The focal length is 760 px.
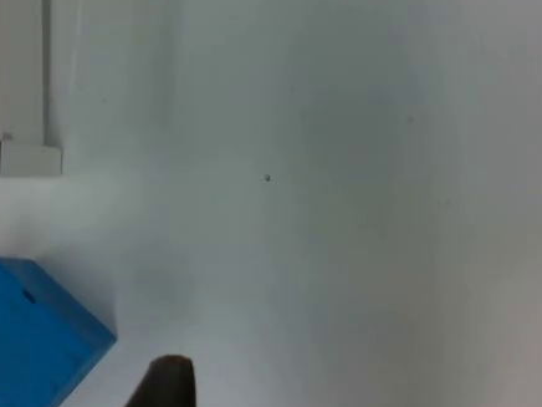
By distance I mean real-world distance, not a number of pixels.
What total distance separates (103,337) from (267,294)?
0.068 m

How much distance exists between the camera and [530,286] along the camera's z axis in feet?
1.015

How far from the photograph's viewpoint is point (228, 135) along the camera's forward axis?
31.5 centimetres

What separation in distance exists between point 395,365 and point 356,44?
0.133m

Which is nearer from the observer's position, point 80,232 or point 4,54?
point 4,54

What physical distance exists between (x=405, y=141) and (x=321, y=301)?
7.5 cm

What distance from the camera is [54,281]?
0.303 metres

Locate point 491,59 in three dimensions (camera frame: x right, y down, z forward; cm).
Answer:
(9.1, -6.0, 32.0)

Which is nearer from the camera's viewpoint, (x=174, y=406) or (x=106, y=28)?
(x=174, y=406)

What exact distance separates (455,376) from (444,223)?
6.1cm

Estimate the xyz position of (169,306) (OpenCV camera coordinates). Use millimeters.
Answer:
(-41, 42, 306)

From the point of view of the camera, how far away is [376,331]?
30.6 cm

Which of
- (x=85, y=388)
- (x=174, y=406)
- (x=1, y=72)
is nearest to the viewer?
(x=174, y=406)

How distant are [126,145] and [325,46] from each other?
0.093 metres

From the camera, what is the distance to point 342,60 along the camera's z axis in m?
0.320

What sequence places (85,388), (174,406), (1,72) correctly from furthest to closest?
1. (85,388)
2. (1,72)
3. (174,406)

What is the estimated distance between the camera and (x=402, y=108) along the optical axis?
1.042 ft

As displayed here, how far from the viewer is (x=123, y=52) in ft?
1.046

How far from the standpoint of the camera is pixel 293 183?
313 mm

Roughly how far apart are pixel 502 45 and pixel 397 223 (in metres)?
0.086

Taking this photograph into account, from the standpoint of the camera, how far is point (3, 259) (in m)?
0.271

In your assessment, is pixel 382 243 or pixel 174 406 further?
pixel 382 243

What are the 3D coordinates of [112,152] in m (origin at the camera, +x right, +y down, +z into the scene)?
(-0.066, -0.021, 0.314)
